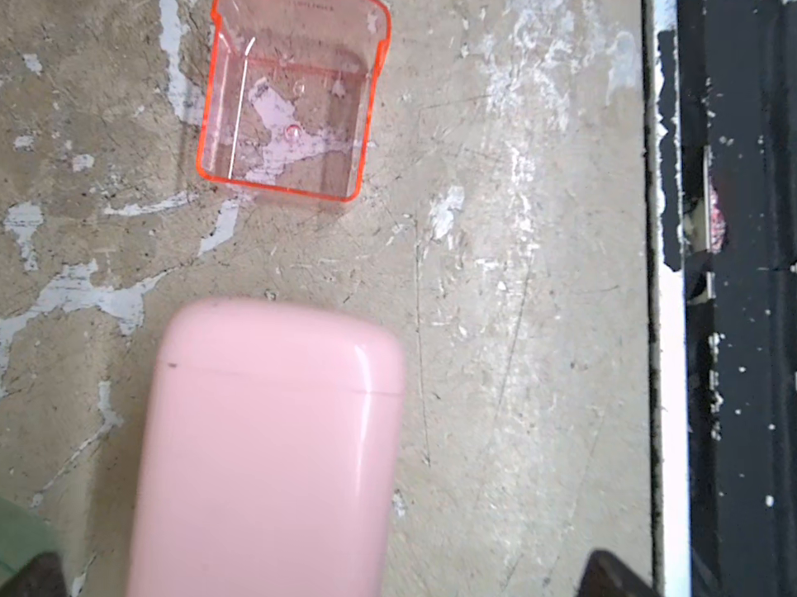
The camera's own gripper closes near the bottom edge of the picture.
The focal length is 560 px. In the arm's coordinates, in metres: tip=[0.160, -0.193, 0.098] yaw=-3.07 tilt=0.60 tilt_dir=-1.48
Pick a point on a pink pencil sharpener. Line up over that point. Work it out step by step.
Pink pencil sharpener: pixel (268, 478)
Going straight down, the gripper lands at: (330, 557)
Error right in the picture ~ -0.012 m
Error up in the picture ~ 0.014 m
Picture right, in the arm's axes = (cos(yaw), sin(yaw)) = (cos(-3.07), sin(-3.07)) = (-0.997, -0.072)
Picture up, in the arm's axes = (-sin(yaw), cos(yaw)) = (0.072, -0.997)
Move = error right * picture right + error up * picture up = -0.012 * (-0.997, -0.072) + 0.014 * (0.072, -0.997) = (0.013, -0.013) m
New position = tip + move = (0.160, -0.193) + (0.013, -0.013) = (0.173, -0.206) m
Distance to move = sqrt(0.013**2 + (-0.013)**2) = 0.018 m
Already lined up (within 0.02 m)? 0.018 < 0.02, so yes
